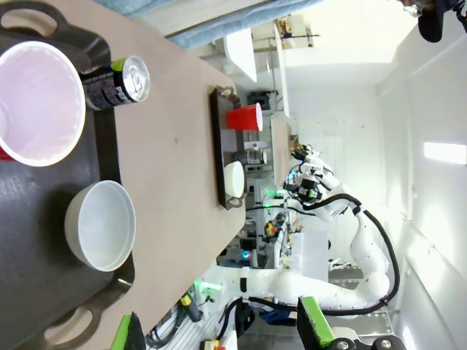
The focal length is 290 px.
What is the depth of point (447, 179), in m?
2.394
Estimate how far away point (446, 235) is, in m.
2.421
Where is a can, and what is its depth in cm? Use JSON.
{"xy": [113, 85], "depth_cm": 33.4}
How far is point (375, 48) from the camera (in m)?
3.190
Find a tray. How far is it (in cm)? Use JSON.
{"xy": [18, 282], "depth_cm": 28.3}
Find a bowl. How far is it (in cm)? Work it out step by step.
Location: (100, 216)
Opposite edges: (100, 182), (100, 270)
Apparent size = 270 - 182 = 88 px
Actual size ≈ 10.9 cm
Depth = focal length * actual size / apparent size = 290 * 10.9 / 88 = 35.9 cm
